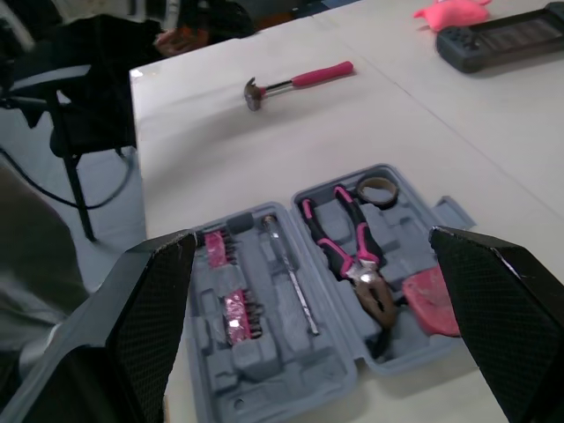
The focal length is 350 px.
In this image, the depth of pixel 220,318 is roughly 11.6 inches.
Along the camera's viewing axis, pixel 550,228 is 12.4 inches out.
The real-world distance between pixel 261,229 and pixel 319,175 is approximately 3.9 inches.
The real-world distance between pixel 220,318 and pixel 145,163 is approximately 11.0 inches.
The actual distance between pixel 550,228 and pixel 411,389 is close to 8.1 inches.
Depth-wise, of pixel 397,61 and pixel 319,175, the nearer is pixel 319,175.
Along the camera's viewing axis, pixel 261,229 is 14.4 inches out.
